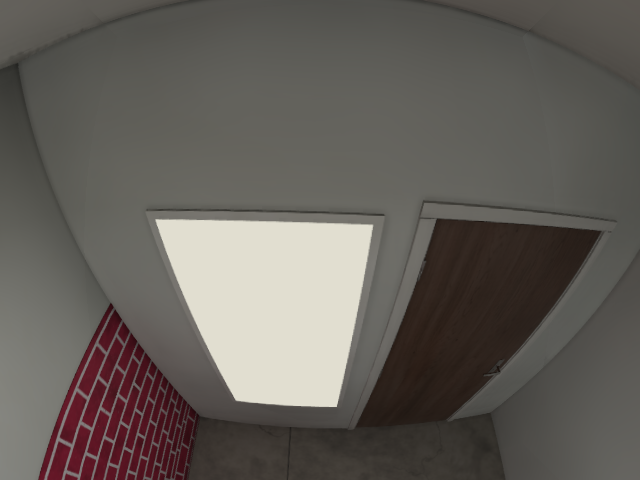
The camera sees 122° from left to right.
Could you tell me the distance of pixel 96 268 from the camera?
3.189 ft

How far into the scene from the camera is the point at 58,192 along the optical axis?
750 mm

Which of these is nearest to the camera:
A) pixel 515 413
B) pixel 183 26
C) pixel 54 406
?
pixel 183 26

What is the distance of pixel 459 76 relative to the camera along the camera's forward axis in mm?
561

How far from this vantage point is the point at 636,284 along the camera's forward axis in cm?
87.6

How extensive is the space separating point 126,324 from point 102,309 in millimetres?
198

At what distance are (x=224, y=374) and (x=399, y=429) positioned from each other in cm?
153.2

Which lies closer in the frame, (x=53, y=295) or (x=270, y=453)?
(x=53, y=295)

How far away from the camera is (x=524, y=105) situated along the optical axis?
0.583m

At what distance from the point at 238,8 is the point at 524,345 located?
183.8 cm

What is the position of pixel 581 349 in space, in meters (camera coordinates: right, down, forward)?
(1.551, 0.650, 1.215)

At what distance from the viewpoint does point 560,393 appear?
130.4 cm

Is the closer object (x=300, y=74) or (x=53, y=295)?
(x=300, y=74)

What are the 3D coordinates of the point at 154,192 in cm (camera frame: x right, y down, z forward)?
(-47.5, -13.6, 76.4)

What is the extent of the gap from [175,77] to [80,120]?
34.4 centimetres

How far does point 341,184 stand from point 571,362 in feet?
5.965

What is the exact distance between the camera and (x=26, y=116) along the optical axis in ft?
1.832

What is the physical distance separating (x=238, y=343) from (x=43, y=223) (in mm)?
917

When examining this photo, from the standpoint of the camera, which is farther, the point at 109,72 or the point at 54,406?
the point at 54,406

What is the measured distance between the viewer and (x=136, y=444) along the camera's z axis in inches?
43.84

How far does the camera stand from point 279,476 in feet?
5.633

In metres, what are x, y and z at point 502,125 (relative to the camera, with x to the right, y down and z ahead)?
(0.462, -0.290, 0.624)

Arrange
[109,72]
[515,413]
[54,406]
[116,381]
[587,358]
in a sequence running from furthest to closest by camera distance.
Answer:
1. [515,413]
2. [587,358]
3. [116,381]
4. [54,406]
5. [109,72]
